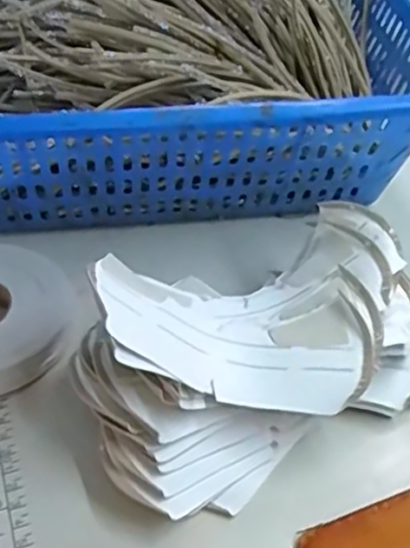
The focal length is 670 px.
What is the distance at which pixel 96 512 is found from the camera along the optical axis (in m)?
0.321

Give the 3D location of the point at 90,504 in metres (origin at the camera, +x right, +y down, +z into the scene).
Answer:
(-0.055, 0.110, 0.323)

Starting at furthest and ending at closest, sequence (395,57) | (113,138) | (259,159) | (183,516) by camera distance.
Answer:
(395,57) → (259,159) → (113,138) → (183,516)

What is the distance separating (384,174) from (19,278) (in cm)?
24.9

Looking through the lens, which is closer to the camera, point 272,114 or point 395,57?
point 272,114

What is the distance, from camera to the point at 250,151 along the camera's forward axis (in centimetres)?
42.1

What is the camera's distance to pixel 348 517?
32.0 centimetres

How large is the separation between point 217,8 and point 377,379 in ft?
0.862

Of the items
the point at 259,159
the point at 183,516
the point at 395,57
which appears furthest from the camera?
the point at 395,57

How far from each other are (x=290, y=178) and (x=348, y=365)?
157mm

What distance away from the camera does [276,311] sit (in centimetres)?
36.8

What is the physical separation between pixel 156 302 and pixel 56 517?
113 mm

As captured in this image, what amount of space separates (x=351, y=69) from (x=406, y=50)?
43 millimetres

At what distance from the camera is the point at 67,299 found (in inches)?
15.69

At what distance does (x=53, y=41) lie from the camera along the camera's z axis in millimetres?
452

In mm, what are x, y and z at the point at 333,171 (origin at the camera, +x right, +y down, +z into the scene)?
(84, -68, 449)

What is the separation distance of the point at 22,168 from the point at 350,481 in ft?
0.848

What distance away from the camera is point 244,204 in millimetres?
469

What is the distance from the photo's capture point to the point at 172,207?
18.05 inches

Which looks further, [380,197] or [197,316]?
[380,197]

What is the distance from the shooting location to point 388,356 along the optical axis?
1.182 feet

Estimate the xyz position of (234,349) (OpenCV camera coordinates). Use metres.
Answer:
(0.015, 0.039, 0.350)

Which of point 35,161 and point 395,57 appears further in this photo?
point 395,57
